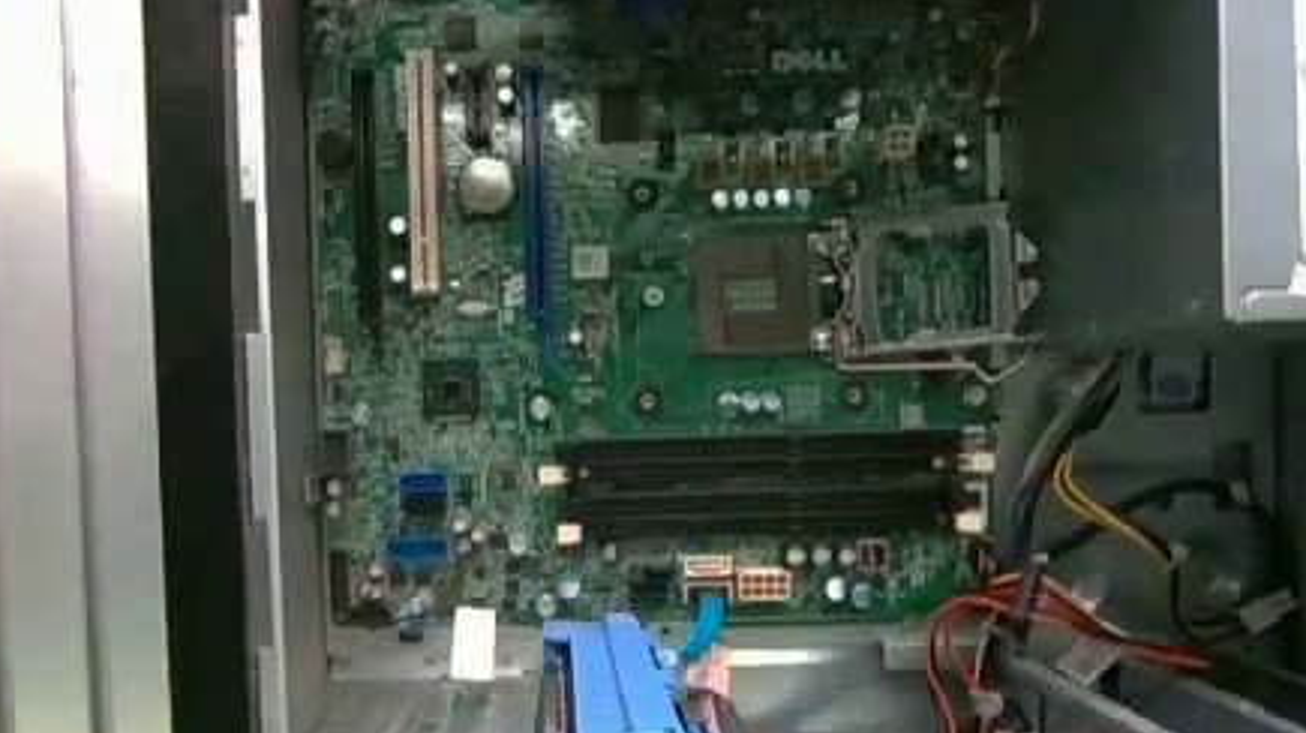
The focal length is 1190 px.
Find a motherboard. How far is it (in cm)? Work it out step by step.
Location: (674, 289)
Endpoints: (315, 284), (1024, 275)
Size in pixels = √((1024 - 315)² + (284 - 275)²) = 709 px
Actual size ≈ 24.7 cm
Distance = focal length × actual size / size in pixels = 1190 × 24.7 / 709 = 41.5 cm
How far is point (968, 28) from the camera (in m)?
0.420
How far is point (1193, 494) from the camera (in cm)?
43.4
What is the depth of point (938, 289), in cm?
42.5
